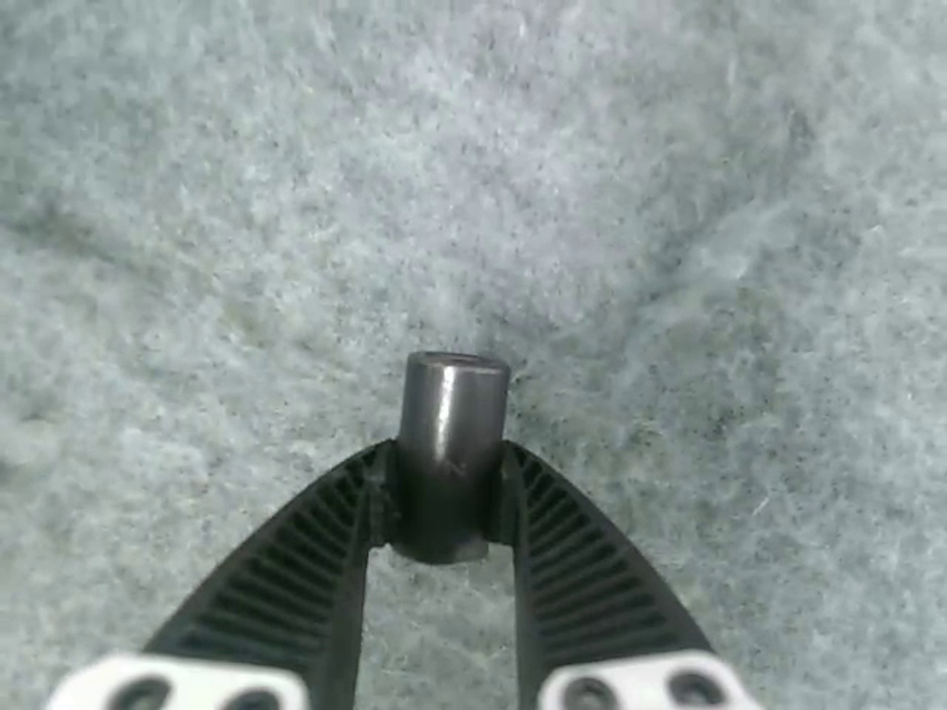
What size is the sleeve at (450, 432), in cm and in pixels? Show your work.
Actual size ≈ 3.8 cm
Edges: (438, 562), (458, 354)
Apparent size = √((458 − 438)² + (562 − 354)²) = 209 px
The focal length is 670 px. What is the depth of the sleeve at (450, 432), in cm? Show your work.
Depth = focal length × actual size ÷ apparent size = 670 × 3.8 ÷ 209 = 12.2 cm
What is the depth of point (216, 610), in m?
0.09
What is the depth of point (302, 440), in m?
0.14
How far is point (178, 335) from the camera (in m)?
0.14
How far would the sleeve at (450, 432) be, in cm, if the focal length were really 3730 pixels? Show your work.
Depth = focal length × actual size ÷ apparent size = 3730 × 3.8 ÷ 209 = 67.8 cm
